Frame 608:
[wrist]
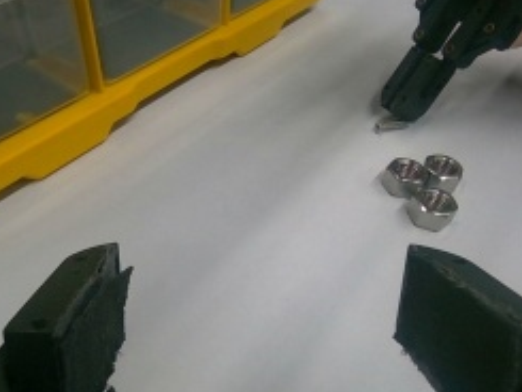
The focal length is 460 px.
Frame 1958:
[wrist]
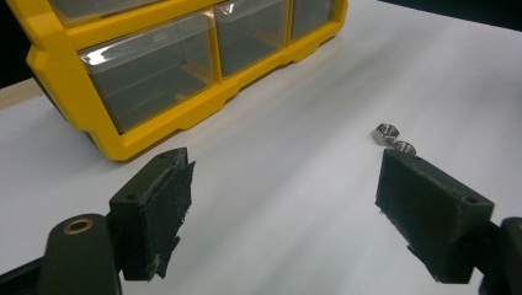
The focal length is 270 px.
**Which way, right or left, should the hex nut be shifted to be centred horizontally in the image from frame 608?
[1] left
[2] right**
[1]

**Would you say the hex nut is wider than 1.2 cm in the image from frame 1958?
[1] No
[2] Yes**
[2]

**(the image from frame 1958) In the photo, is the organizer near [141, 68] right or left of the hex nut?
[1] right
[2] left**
[2]

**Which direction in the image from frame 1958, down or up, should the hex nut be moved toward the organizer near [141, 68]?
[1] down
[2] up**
[2]

